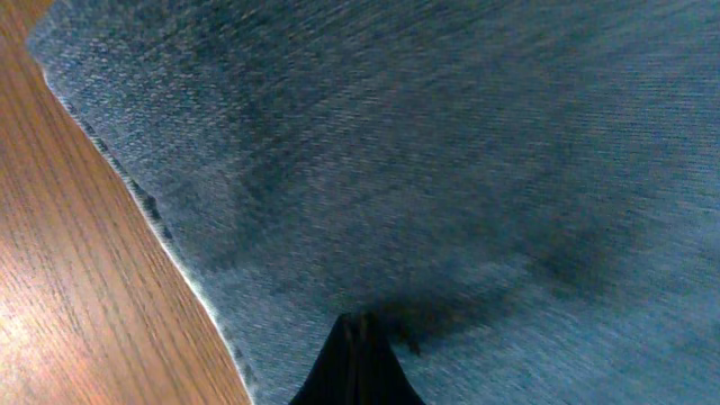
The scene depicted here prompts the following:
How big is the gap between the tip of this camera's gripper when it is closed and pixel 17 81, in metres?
0.183

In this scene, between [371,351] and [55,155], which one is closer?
[371,351]

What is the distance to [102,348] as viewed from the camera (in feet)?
0.517

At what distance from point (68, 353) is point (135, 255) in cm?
5.6

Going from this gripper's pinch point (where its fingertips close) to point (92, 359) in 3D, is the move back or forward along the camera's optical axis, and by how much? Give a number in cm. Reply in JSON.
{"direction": "forward", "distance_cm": 6.3}

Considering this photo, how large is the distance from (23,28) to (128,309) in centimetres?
12.8

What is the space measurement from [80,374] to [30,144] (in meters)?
0.103

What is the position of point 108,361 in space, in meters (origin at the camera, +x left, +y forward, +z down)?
(0.111, 0.158, 0.069)

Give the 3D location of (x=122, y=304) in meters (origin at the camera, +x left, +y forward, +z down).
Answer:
(0.103, 0.155, 0.043)

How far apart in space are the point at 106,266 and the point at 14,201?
0.052m

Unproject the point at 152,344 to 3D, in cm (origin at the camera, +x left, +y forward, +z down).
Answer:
(9.0, 15.5, 6.1)

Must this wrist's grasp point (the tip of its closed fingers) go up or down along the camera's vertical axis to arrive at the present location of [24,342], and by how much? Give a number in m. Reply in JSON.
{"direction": "down", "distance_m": 0.028}

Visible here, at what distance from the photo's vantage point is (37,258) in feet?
0.522

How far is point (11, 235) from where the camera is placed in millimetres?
160

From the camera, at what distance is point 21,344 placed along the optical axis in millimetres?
162

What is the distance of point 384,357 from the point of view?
0.069m

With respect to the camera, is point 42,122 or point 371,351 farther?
point 42,122

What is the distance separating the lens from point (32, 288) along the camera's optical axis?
160 millimetres

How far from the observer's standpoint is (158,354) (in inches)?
6.13

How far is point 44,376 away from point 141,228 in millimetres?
84

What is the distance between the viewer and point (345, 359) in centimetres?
7.0

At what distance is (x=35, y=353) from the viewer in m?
0.162

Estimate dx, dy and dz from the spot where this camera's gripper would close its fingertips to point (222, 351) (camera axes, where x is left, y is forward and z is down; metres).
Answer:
(0.057, 0.057, 0.028)

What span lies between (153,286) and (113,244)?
0.025 meters
